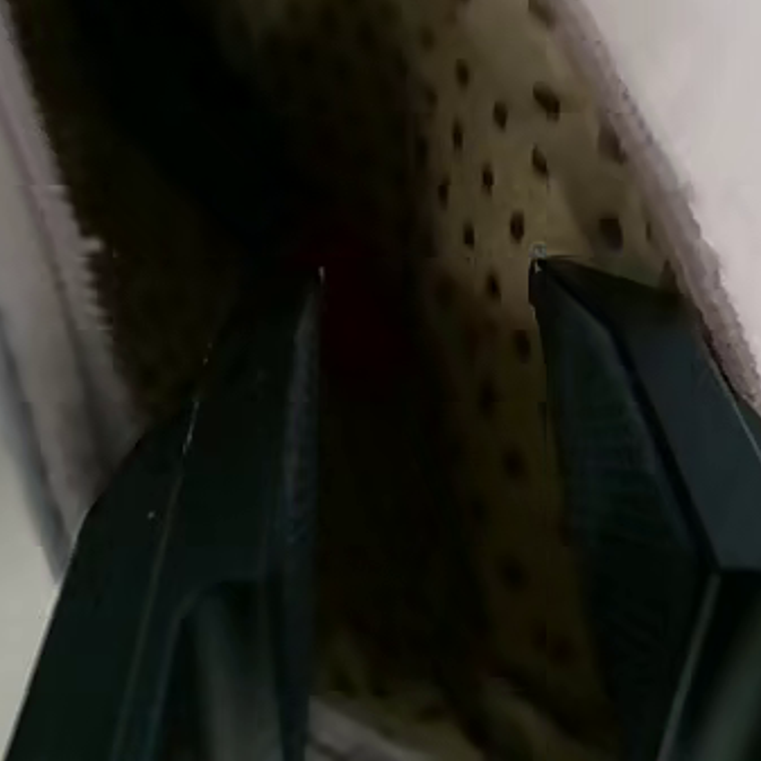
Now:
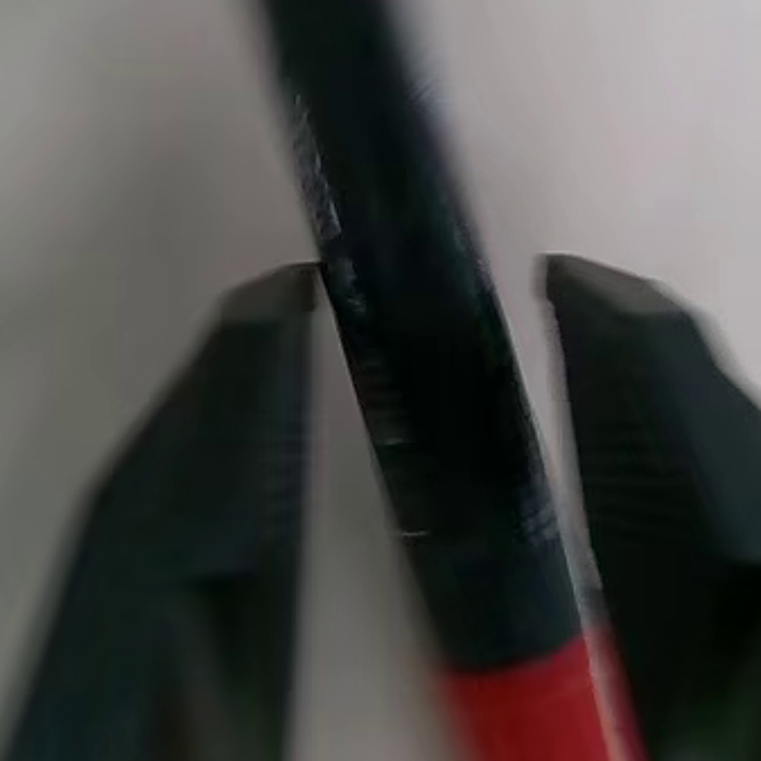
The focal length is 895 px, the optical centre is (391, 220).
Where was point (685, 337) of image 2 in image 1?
on the gripper
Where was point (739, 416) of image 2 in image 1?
on the gripper
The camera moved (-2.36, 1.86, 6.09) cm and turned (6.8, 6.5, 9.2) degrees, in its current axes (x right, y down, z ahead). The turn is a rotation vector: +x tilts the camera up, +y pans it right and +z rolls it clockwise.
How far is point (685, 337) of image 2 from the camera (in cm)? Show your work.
Same point in image 1: it moves with the camera, so can't triangulate
Estimated depth ~ 7.6 cm
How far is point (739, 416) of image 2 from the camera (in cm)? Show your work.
Same point in image 1: it moves with the camera, so can't triangulate
Estimated depth ~ 6.9 cm
